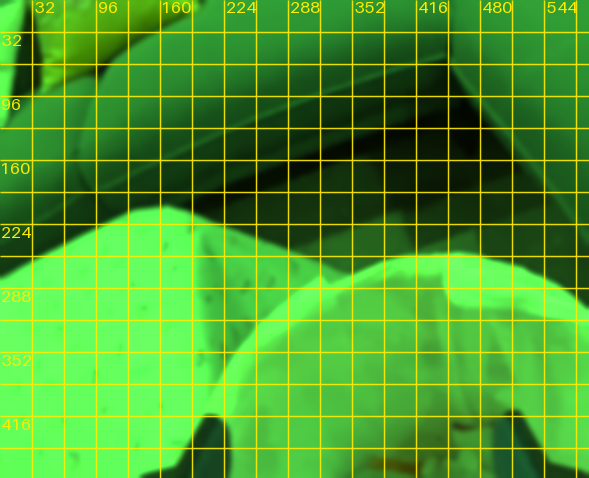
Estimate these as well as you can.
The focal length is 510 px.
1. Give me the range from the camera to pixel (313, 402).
Around 14.0 inches.
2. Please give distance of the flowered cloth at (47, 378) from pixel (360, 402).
About 10.7 inches, straight-line.
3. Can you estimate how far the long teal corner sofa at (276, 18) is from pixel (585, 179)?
Around 24.9 inches, point to point.
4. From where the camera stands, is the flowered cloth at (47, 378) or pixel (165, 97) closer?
That would be the flowered cloth at (47, 378).
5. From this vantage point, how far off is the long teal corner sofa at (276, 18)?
It's about 34.9 inches away.
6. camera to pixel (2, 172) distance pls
It's about 35.7 inches away.
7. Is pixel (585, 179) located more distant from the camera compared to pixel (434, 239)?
no
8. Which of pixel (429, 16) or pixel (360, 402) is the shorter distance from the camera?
That would be pixel (360, 402).
